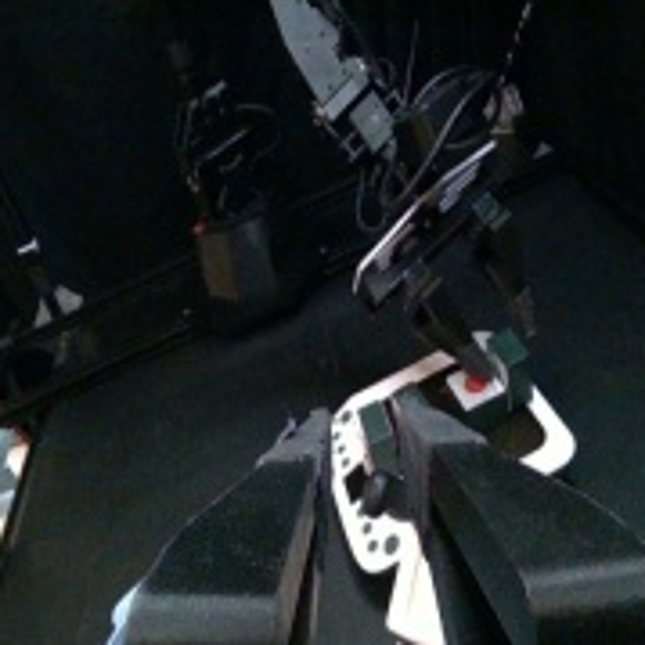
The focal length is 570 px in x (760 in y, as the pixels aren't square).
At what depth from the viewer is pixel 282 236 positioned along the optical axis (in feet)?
2.562

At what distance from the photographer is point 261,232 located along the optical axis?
0.740 metres

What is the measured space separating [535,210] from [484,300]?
0.584ft

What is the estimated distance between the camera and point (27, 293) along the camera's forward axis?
95.0 centimetres

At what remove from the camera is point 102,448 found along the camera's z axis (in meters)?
0.690

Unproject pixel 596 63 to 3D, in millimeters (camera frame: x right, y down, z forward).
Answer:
(319, -226, 659)

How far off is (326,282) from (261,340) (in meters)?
0.116

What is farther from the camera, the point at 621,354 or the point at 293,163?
the point at 293,163

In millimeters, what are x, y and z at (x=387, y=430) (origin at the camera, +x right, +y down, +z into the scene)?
(53, 66, 459)

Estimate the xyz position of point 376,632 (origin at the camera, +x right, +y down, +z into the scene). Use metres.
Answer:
(0.039, 0.168, 0.399)

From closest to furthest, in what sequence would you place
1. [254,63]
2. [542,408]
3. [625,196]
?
[542,408] → [625,196] → [254,63]

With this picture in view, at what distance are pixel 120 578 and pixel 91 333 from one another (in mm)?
473

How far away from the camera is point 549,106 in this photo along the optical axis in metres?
0.796

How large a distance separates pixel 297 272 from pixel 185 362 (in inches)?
6.97

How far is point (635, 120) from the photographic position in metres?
0.613

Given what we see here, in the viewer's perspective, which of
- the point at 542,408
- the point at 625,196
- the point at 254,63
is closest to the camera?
the point at 542,408

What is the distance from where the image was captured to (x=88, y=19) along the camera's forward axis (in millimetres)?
818

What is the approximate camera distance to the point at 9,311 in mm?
985

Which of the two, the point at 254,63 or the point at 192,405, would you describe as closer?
the point at 192,405

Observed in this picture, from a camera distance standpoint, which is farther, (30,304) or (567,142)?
(30,304)

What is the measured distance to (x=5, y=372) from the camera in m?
0.936

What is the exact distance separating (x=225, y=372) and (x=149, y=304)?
0.274 meters

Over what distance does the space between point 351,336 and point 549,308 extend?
0.223 metres
